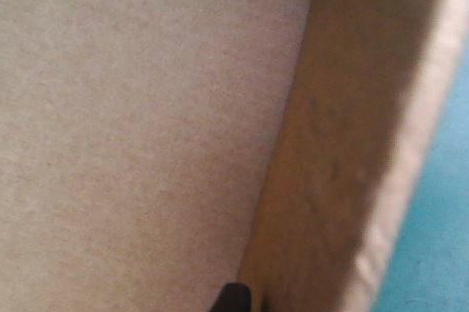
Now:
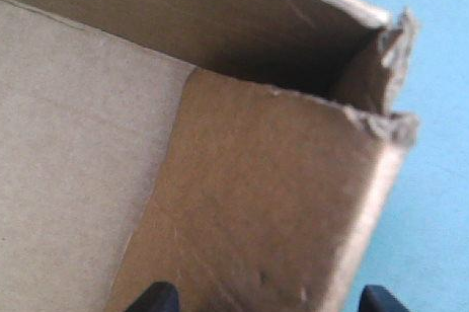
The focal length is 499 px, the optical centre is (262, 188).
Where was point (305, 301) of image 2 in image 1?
moved
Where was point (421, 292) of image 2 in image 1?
out of view
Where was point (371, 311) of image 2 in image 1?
on the gripper
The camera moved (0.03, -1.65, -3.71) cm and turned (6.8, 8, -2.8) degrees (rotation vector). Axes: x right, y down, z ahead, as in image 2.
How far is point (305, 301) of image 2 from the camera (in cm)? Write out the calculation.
Same point in image 1: it moved, so can't triangulate
Estimated depth: about 8.8 cm
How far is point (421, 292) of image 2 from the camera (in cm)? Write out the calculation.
Same point in image 1: out of view, so can't triangulate
Estimated depth: about 19.3 cm
